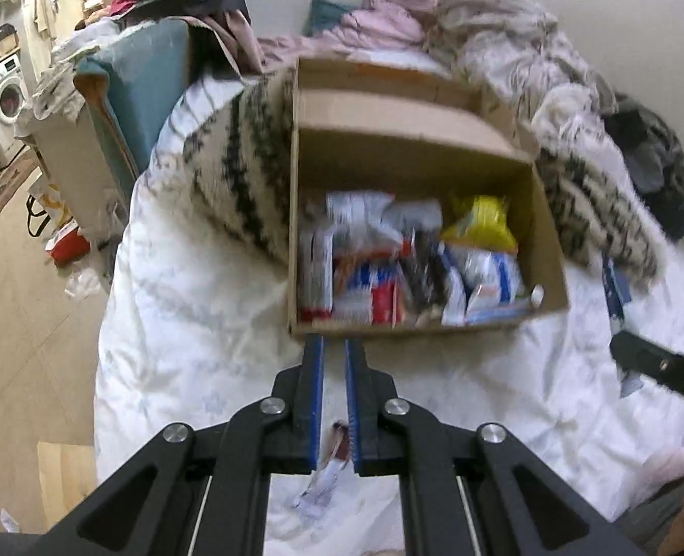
Operator: How much larger is the depth of point [84, 138] than that of point [279, 237] in cm? Roughly is fine.
Robot: about 16 centimeters
Operator: How much larger is the depth of point [464, 67] than that of point [353, 108] in cm? Roughly is fine.
Robot: about 55 centimeters
Operator: How much larger is the depth of point [375, 97] than that of point [143, 362] in cm? Roughly is fine.
Robot: about 11 centimeters
Operator: If I drew a straight line from point [375, 97] to point [279, 237], how long would it be in cm? Roughly is fine.
Robot: about 23 centimeters
Operator: Work out how far point [130, 330] is from the camera's viewpoint. [cm] Roughly is fine.
Robot: about 28 centimeters
